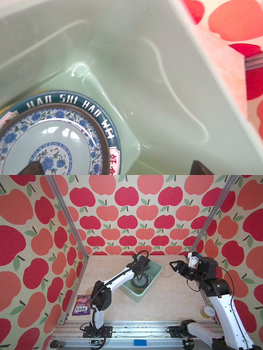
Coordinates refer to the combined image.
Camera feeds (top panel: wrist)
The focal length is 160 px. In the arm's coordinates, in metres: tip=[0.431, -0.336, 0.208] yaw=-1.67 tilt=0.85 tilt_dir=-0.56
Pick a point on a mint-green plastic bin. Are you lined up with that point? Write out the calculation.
Mint-green plastic bin: pixel (62, 20)
Going straight down, the gripper lands at: (63, 143)
Offset right in the picture: about -0.032 m
Offset up in the picture: about 0.094 m
Picture right, in the arm's axes = (cos(yaw), sin(yaw)) = (cos(-1.67), sin(-1.67)) = (-0.099, -0.995)
Picture up, in the arm's axes = (-sin(yaw), cos(yaw)) = (0.995, -0.099)
Move = offset right * picture right + offset up * picture up = -0.032 * (-0.099, -0.995) + 0.094 * (0.995, -0.099) = (0.097, 0.023) m
Goal = tip + move = (0.431, -0.336) + (0.097, 0.023) = (0.528, -0.313) m
Distance to move = sqrt(0.097^2 + 0.023^2) = 0.100 m
Lined up (within 0.02 m)? 0.100 >= 0.02, so no
